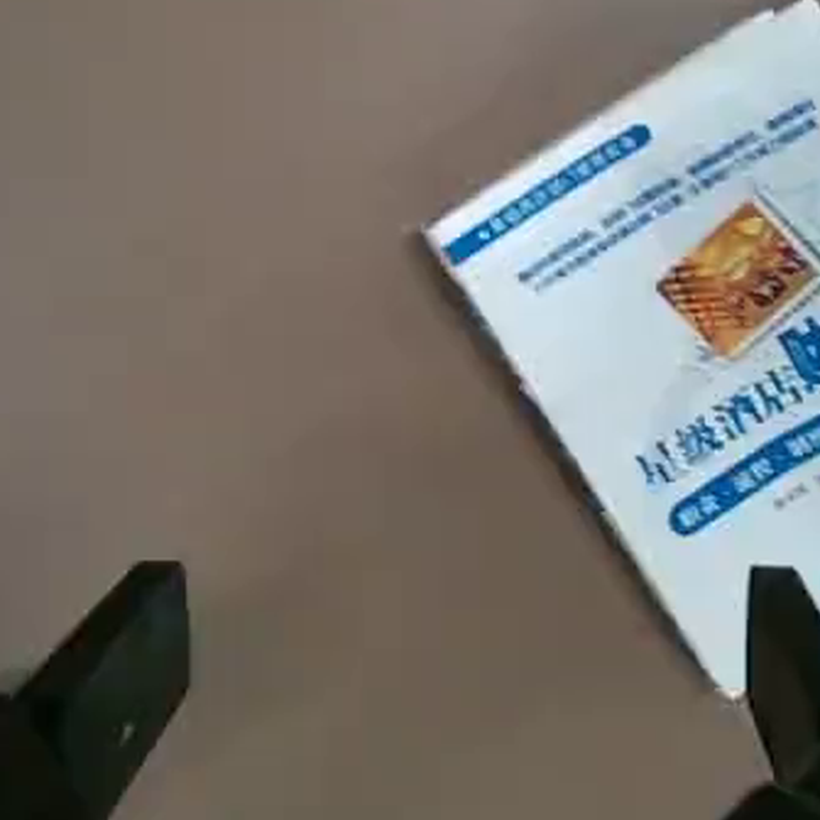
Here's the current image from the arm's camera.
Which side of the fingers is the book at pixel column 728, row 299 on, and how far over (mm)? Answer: The horizontal offset in the image from the tool tip to the book at pixel column 728, row 299 is 86 millimetres to the right.
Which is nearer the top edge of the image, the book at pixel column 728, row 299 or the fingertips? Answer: The book at pixel column 728, row 299 is closer to the top edge than the fingertips.
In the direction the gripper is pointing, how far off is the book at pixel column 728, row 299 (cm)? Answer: Along the tool axis, the book at pixel column 728, row 299 sits beyond the tool tip by 22.5 centimetres.
